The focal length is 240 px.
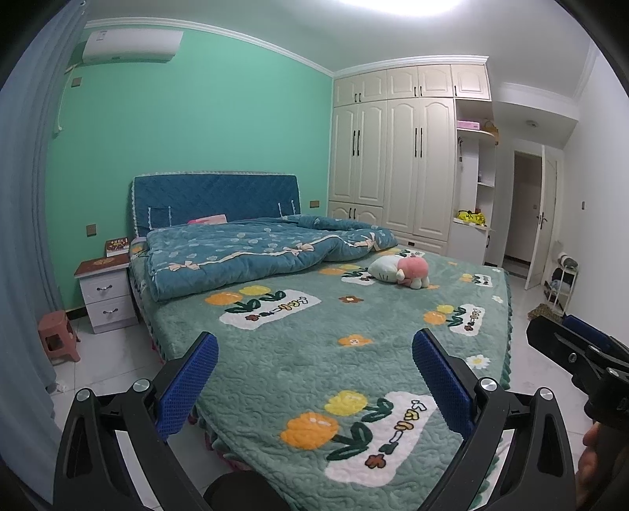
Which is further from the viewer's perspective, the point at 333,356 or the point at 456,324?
the point at 456,324

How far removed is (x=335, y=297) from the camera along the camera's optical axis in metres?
0.893

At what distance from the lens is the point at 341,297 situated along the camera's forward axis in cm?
88.7

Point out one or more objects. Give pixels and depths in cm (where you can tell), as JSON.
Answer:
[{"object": "wardrobe", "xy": [393, 157], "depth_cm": 238.0}, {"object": "red stool", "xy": [59, 334]}, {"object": "open door", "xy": [545, 212]}, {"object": "white nightstand", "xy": [106, 290], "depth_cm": 117.1}, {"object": "small white crumpled scrap", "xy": [59, 387]}, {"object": "plush toy", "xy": [405, 269], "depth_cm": 98.1}]

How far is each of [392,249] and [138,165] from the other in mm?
2108

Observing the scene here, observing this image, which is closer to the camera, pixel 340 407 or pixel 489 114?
pixel 340 407

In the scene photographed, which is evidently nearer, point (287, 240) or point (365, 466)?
point (365, 466)

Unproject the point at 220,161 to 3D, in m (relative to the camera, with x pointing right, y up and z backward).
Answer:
(-0.872, 1.015, -1.975)

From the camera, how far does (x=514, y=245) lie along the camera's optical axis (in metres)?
3.437

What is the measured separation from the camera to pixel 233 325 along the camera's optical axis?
0.655 meters

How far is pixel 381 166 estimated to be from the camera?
252.1cm

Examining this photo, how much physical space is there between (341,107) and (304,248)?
2.512m

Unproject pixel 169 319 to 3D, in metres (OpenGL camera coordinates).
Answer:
(-0.470, -0.161, -0.674)

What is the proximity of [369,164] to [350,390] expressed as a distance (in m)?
2.693

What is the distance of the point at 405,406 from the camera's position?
37.9 centimetres

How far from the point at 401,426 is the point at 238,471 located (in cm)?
30.6

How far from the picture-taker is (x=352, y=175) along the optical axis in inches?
110.48

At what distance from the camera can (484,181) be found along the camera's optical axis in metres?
2.164
